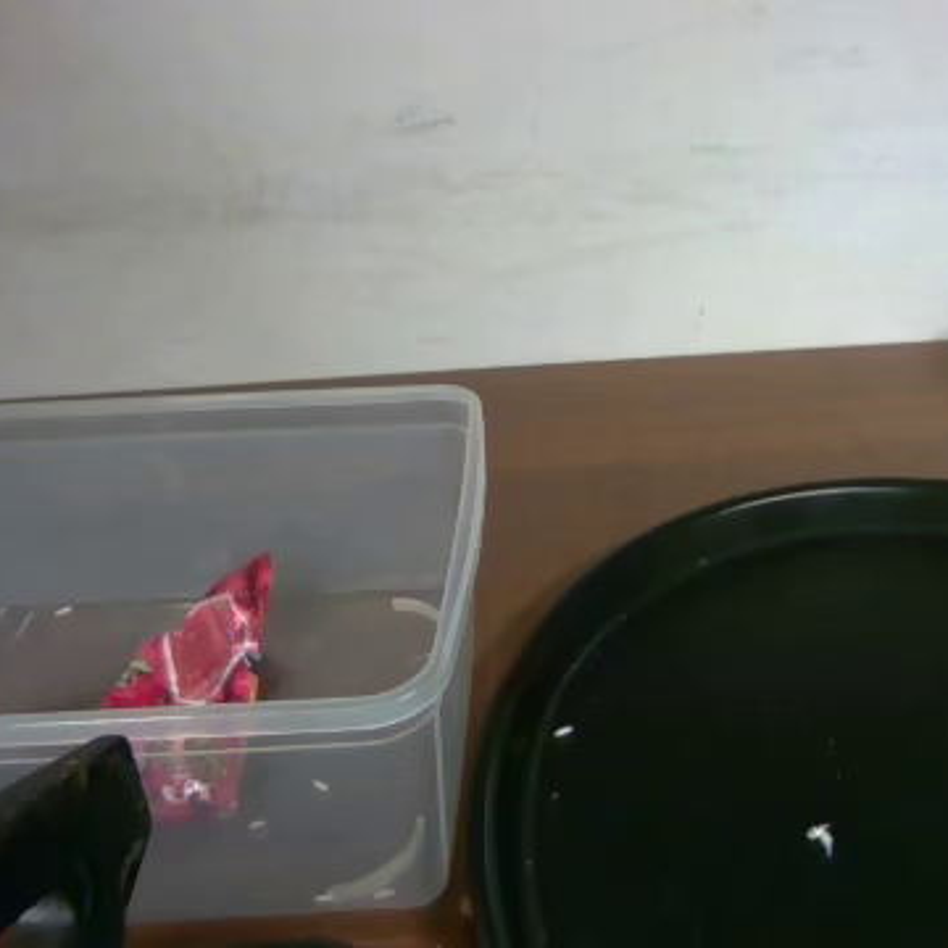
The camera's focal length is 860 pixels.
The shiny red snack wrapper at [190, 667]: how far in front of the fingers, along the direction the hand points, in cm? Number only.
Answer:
20.0
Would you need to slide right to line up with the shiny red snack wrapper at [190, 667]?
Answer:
No
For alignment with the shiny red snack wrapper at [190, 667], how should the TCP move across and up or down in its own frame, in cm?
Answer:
left by 14.9 / down by 14.6
